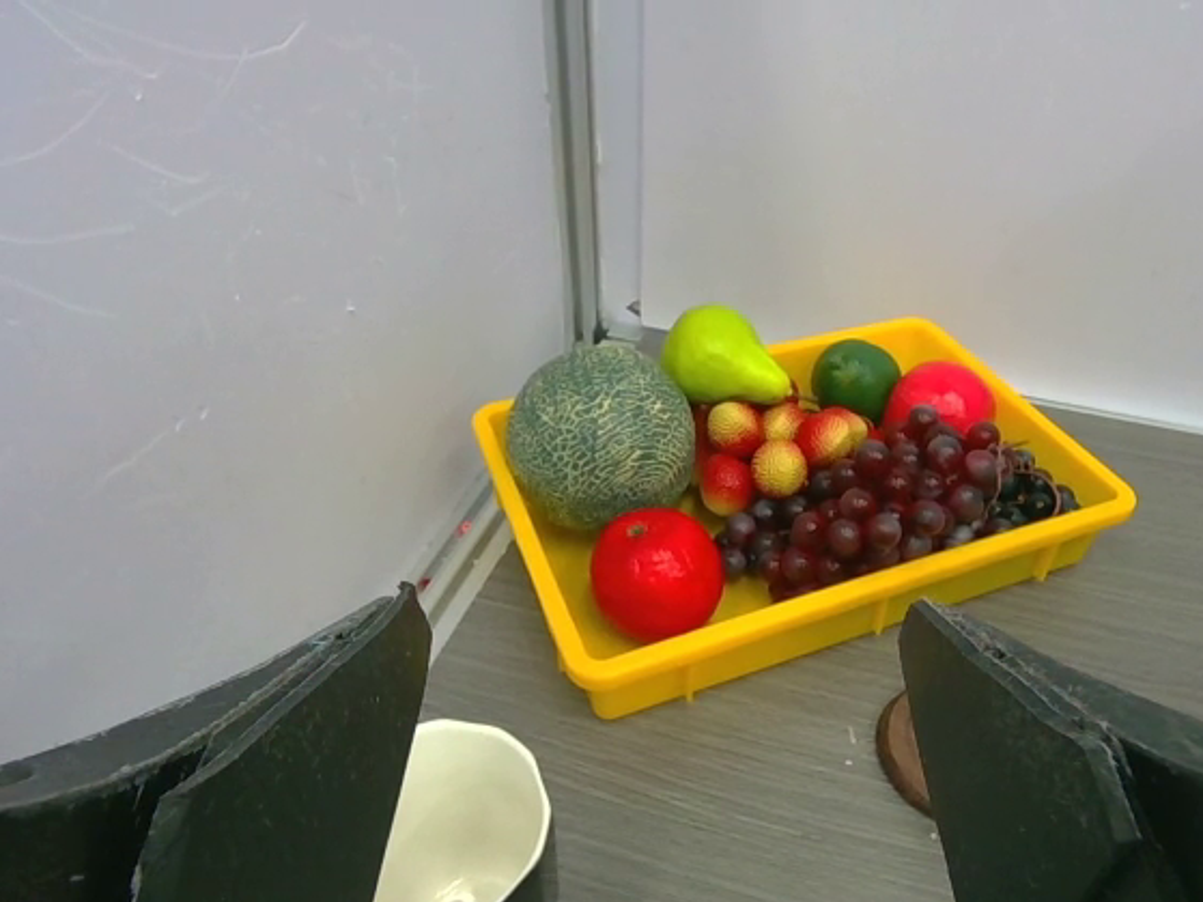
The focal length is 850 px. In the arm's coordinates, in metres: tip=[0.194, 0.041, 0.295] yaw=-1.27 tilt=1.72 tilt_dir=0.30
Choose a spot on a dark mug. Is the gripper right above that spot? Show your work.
Dark mug: pixel (450, 853)
Going straight down, the gripper lands: below the image
Offset right in the image ~ -0.093 m
Offset up in the image ~ 0.084 m
Image right, in the arm's axes = (cos(yaw), sin(yaw)) = (cos(-1.27), sin(-1.27)) = (0.296, -0.955)
Image up, in the arm's axes = (-sin(yaw), cos(yaw)) = (0.955, 0.296)
Move = offset right * image right + offset up * image up = -0.093 * (0.296, -0.955) + 0.084 * (0.955, 0.296) = (0.053, 0.114) m
Target = tip + move = (0.194, 0.041) + (0.053, 0.114) = (0.247, 0.155) m
Length of the move = sqrt(0.053**2 + 0.114**2) = 0.126 m
Lined up (within 0.02 m)? 0.126 >= 0.02, so no
